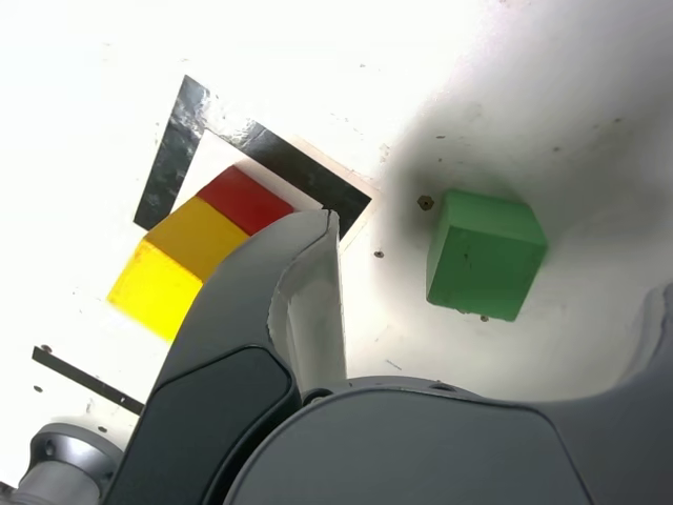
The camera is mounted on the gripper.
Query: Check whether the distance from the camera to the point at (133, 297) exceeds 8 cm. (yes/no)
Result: Yes.
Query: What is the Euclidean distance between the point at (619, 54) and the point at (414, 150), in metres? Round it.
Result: It comes to 0.08 m.
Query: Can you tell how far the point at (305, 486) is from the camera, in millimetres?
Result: About 51 mm.
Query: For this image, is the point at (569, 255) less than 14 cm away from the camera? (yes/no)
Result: No.
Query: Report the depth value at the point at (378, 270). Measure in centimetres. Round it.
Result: About 23 cm from the camera.
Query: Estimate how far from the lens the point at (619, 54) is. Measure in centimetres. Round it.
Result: That's 16 cm.
